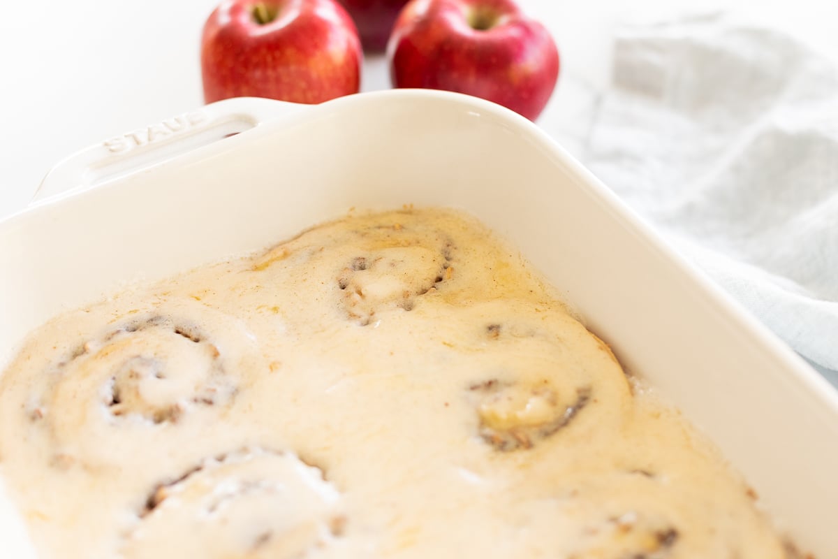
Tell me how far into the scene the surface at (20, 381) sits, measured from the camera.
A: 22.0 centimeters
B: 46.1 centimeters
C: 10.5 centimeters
B: 46.1 centimeters
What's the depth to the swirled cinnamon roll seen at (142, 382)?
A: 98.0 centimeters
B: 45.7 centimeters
B: 45.7 centimeters
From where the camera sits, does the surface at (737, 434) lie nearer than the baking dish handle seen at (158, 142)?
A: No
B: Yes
B: Yes
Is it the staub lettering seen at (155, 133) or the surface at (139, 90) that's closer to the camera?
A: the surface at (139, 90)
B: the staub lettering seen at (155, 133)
B: the staub lettering seen at (155, 133)
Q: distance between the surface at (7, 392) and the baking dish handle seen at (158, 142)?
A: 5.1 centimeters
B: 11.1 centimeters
B: 11.1 centimeters
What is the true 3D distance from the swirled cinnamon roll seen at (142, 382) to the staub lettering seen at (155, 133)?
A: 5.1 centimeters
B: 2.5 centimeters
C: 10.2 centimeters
C: 10.2 centimeters
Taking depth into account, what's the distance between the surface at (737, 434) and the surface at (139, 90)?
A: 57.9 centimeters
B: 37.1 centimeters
B: 37.1 centimeters
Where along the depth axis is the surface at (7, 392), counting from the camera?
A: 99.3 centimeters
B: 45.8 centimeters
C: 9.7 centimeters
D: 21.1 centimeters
B: 45.8 centimeters
